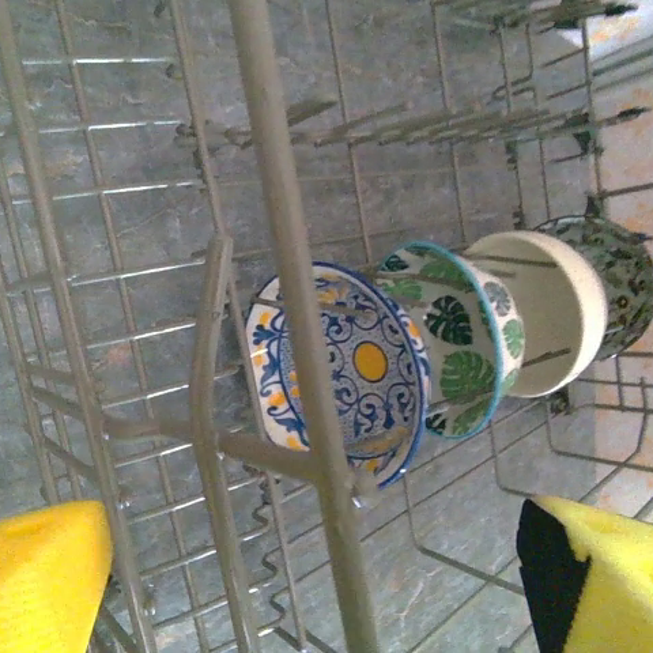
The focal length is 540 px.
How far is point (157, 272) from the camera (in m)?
0.306
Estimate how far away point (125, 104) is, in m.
0.296
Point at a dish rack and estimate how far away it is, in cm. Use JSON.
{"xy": [128, 193], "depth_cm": 29.6}
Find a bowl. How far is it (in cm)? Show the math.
Position in the image: (558, 291)
Edges: (521, 232), (569, 381)
Size in pixels = √((569 - 521)² + (381 - 232)²) = 157 px
Physical size ≈ 10.1 cm
Depth = focal length × physical size / size in pixels = 540 × 10.1 / 157 = 34.7 cm
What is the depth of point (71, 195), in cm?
27.8
